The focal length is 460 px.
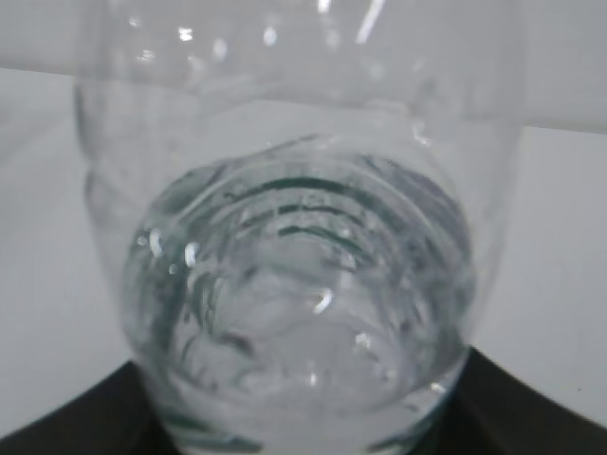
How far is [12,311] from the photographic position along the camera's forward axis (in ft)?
0.886

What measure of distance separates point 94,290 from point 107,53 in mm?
247

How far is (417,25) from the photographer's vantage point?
0.372 meters

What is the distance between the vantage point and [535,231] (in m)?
0.315

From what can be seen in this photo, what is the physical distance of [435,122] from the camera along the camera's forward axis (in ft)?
1.327

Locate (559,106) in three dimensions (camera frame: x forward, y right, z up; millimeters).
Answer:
(426, 230, 94)

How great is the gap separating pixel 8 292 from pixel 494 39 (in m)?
0.392

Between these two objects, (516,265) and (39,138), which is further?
(39,138)

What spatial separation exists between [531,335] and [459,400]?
0.207 m

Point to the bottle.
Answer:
[300, 275]

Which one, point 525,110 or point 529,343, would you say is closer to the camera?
point 529,343

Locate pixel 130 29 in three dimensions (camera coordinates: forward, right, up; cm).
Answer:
(41.6, -15.5, 16.0)

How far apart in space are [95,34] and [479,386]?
0.458 m

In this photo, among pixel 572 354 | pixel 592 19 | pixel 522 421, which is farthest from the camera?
pixel 592 19

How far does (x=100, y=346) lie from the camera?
25.0cm

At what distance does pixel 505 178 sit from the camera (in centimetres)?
36.3

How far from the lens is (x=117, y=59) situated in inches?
16.76

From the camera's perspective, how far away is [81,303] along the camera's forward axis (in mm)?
274
